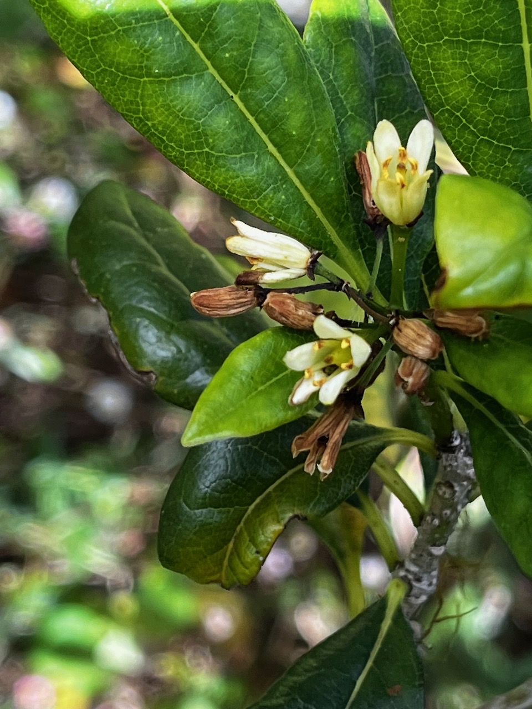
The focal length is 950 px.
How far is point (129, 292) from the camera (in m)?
0.131
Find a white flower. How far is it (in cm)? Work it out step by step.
Location: (400, 171)
Edges: (392, 124), (399, 225)
Span in pixels = √((399 - 392)² + (225 - 124)²) = 101 px
True span ≈ 1.1 cm
Distance from the camera = focal length × true span / span in pixels = 950 × 1.1 / 101 = 10.3 cm
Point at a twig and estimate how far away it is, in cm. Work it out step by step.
Location: (438, 524)
Edges: (407, 617), (466, 435)
Span in pixels = √((466 - 407)² + (617 - 435)²) = 191 px
True span ≈ 2.7 cm
Distance from the camera = focal length × true span / span in pixels = 950 × 2.7 / 191 = 13.4 cm
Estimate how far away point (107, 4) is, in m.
0.098
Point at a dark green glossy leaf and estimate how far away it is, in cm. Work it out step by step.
Location: (255, 499)
Edges: (159, 548), (402, 429)
Span in pixels = √((402 - 159)² + (548 - 429)²) = 271 px
True span ≈ 3.6 cm
Distance from the camera = focal length × true span / span in pixels = 950 × 3.6 / 271 = 12.6 cm
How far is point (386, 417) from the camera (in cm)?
17.1
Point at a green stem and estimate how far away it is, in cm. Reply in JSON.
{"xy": [399, 263], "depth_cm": 10.2}
